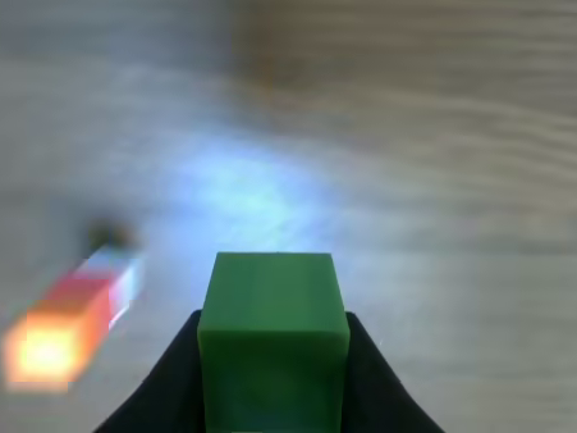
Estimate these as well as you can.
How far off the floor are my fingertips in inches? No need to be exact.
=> about 6 inches
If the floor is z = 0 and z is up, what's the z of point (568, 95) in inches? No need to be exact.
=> about 0 inches
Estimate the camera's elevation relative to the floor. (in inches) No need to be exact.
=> about 9 inches
